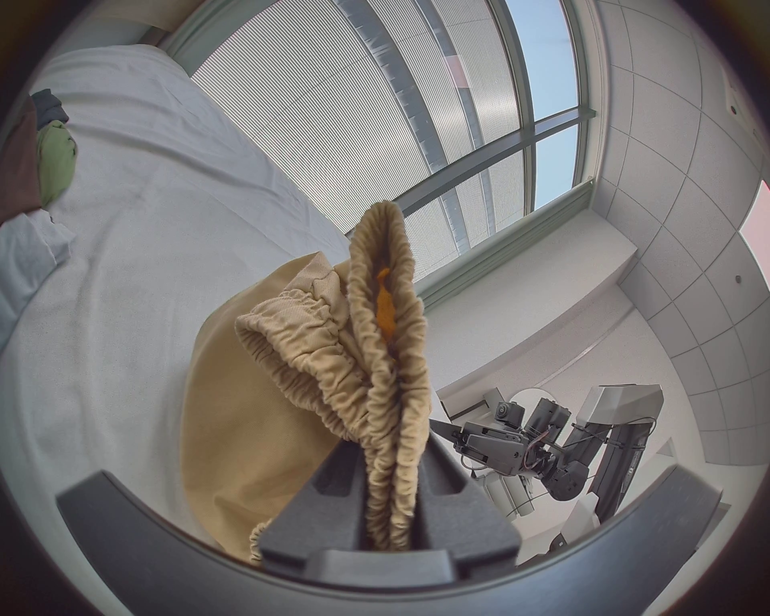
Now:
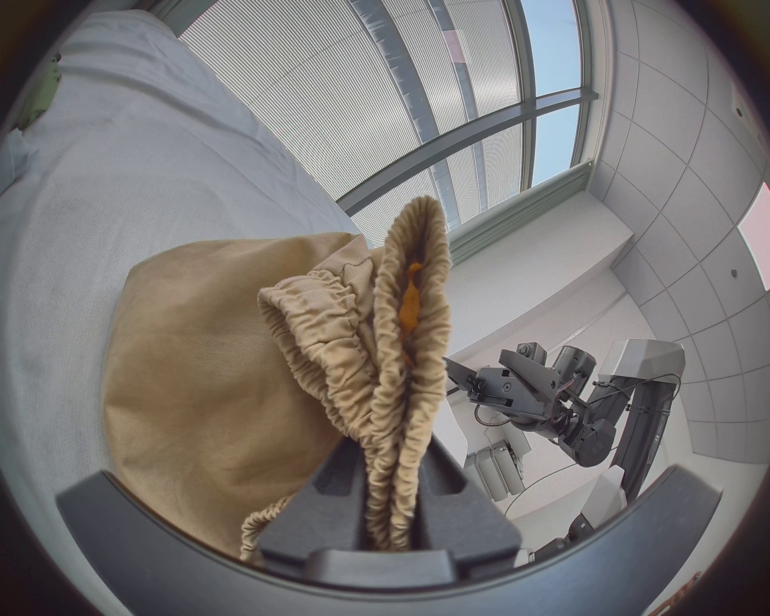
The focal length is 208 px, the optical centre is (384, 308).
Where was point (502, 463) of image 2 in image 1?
[511, 483]
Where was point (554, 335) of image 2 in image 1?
[563, 355]
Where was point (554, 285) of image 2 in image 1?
[561, 305]
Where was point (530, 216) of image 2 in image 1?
[536, 237]
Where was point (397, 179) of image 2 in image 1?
[404, 211]
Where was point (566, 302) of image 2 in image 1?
[575, 320]
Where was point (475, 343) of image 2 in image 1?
[482, 366]
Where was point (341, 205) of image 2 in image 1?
[352, 237]
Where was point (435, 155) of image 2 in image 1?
[445, 184]
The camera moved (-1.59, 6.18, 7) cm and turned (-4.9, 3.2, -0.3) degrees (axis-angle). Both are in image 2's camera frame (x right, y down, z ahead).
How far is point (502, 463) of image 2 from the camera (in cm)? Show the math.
Match in image 1: (511, 483)
Lens distortion: too large to triangulate
Estimated depth ≈ 160.3 cm
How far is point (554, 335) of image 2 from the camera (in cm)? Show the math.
Match in image 1: (563, 355)
Lens distortion: too large to triangulate
Estimated depth ≈ 195.3 cm
